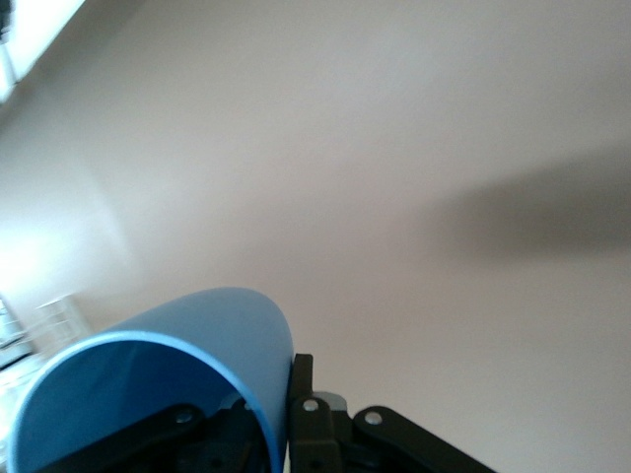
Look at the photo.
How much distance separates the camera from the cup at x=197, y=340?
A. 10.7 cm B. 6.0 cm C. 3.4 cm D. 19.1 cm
A
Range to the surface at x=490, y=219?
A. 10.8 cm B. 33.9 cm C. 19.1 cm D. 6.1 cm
B
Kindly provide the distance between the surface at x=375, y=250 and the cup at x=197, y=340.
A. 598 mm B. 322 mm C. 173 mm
B
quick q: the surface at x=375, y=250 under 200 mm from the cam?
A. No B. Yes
A
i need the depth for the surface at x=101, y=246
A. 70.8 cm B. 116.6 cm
A
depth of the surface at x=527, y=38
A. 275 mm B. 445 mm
A
